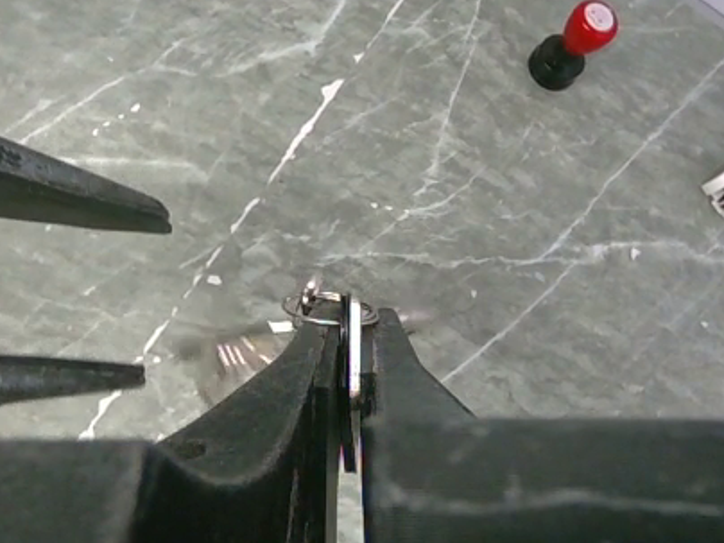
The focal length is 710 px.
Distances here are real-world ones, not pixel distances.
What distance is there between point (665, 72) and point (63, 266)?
0.50m

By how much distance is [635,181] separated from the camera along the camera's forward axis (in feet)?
1.81

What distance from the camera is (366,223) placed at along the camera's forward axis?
48.8 centimetres

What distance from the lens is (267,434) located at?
0.267ft

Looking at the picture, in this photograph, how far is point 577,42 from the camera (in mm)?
501

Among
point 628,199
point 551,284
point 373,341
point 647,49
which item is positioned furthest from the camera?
point 647,49

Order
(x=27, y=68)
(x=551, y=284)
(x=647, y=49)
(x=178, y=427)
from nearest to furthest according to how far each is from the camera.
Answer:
(x=178, y=427), (x=27, y=68), (x=551, y=284), (x=647, y=49)

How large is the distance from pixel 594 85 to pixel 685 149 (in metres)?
0.09

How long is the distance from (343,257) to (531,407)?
0.540ft

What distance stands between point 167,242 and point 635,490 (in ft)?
1.45

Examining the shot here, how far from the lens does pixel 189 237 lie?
45.7 centimetres

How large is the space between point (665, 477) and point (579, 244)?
0.52 metres

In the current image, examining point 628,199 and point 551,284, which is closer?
point 551,284

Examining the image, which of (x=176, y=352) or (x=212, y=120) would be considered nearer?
(x=176, y=352)

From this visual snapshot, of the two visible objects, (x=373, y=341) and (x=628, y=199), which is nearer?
(x=373, y=341)

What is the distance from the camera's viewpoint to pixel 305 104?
500mm

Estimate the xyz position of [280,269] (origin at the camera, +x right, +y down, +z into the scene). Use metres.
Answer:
(-0.053, -0.002, 0.466)

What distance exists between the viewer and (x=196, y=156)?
0.47 meters

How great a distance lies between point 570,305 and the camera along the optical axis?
511 mm

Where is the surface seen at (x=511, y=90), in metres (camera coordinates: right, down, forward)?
(0.118, -0.143, 0.545)

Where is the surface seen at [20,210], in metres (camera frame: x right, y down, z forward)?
(-0.072, -0.013, 0.149)

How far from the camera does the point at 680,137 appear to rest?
0.57m

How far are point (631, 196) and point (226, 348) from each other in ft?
1.09
